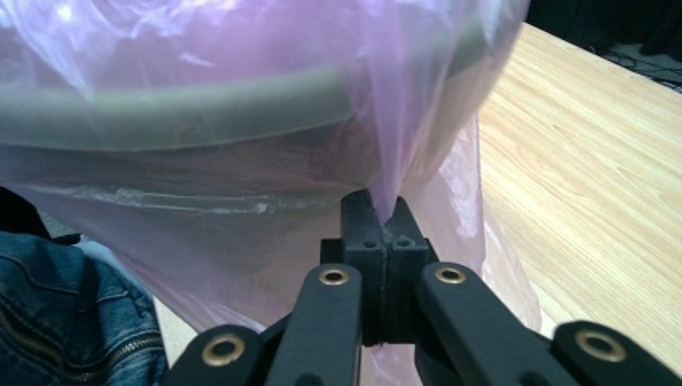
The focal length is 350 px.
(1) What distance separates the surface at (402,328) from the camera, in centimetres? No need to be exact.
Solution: Looks like 8 cm.
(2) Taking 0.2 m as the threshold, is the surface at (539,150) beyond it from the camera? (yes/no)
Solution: Yes.
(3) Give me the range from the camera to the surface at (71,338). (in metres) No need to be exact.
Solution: 0.24 m from the camera.
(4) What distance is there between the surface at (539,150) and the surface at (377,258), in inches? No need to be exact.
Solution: About 13 in apart.
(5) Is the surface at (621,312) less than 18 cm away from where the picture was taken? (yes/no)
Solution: No.
